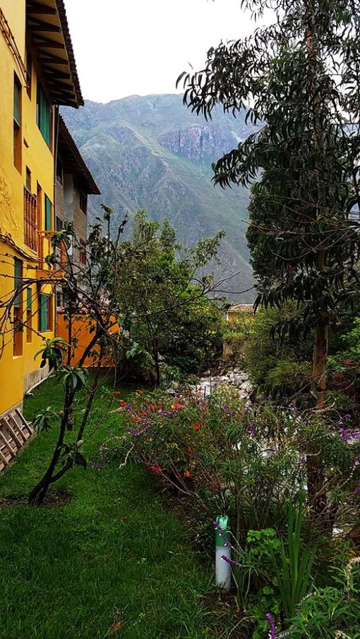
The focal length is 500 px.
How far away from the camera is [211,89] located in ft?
18.6

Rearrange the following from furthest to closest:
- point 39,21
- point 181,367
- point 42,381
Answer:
point 181,367, point 42,381, point 39,21

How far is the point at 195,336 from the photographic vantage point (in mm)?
15688

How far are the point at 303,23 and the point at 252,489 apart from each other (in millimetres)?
4628

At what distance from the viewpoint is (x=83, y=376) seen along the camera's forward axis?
4.25 metres

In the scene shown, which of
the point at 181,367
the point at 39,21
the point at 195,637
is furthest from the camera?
the point at 181,367

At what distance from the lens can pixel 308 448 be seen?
4.19 meters

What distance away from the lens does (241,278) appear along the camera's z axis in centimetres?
5756

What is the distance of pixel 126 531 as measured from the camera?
15.5ft

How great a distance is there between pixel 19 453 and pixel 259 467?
433 cm

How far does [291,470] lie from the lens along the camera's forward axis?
13.3 ft

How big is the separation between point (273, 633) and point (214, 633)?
0.81 m

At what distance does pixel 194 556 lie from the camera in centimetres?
431

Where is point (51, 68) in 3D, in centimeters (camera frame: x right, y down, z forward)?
(-336, -655, 1308)

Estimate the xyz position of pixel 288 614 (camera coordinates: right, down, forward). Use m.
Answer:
(0.67, 1.82, 3.14)

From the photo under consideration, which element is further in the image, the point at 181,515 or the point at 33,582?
the point at 181,515

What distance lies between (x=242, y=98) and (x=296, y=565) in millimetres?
4797

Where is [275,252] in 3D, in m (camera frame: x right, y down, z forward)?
(0.98, -0.68, 5.12)

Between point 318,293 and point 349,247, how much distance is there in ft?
2.02

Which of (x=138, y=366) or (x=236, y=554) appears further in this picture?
(x=138, y=366)

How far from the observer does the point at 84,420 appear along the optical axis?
5085mm

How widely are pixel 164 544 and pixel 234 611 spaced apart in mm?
1059

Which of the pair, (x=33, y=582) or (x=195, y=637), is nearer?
(x=195, y=637)
